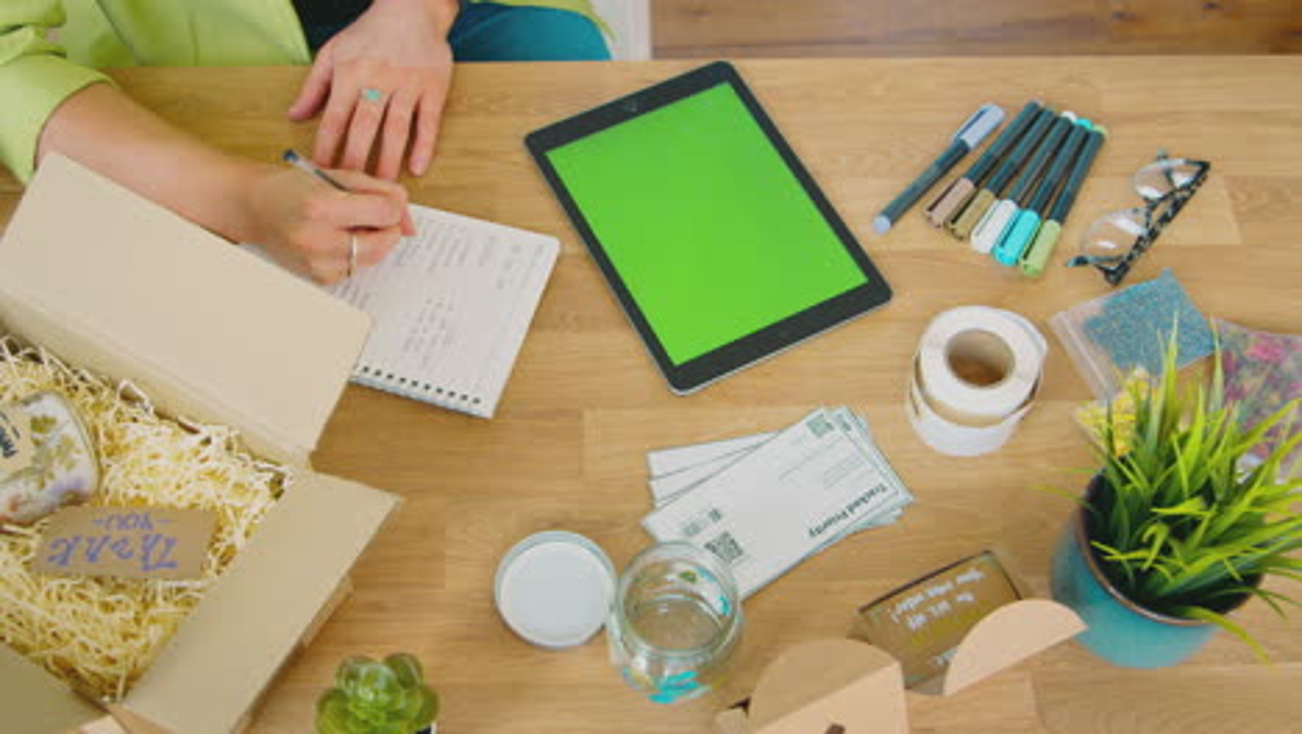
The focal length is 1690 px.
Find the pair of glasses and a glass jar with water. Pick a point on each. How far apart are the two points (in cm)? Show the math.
Pair of glasses: at (1142, 221), depth: about 133.3 cm
Glass jar with water: at (674, 621), depth: about 115.3 cm
Offset in the image plane: about 47.1 cm
Depth offset = 133.3 - 115.3 = 18.0 cm
Distance = sqrt(offset in the image plane^2 + depth offset^2) = sqrt(47.1^2 + 18.0^2) = 50.4 cm
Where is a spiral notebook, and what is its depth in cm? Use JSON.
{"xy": [449, 310], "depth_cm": 130.0}
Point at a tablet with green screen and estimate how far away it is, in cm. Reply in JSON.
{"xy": [705, 223], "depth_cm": 133.6}
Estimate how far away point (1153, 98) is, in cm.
139.8
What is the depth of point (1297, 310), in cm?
131.0
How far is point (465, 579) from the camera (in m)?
1.20
